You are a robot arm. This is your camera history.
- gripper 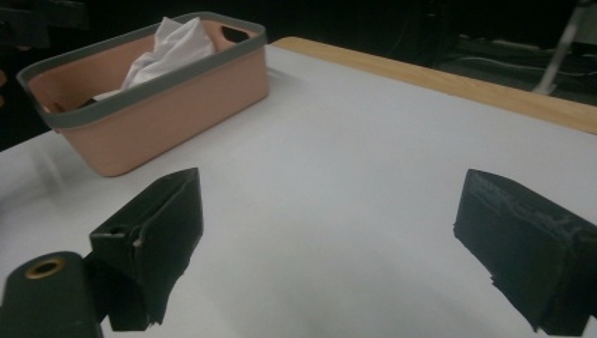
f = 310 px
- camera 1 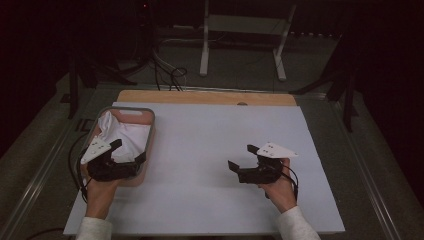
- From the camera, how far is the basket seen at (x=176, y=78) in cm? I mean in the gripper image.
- 32 centimetres
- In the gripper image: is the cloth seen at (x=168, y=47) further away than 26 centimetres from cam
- yep
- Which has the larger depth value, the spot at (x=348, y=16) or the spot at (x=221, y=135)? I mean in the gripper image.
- the spot at (x=348, y=16)
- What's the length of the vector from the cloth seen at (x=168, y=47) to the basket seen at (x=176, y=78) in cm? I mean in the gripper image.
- 17 centimetres
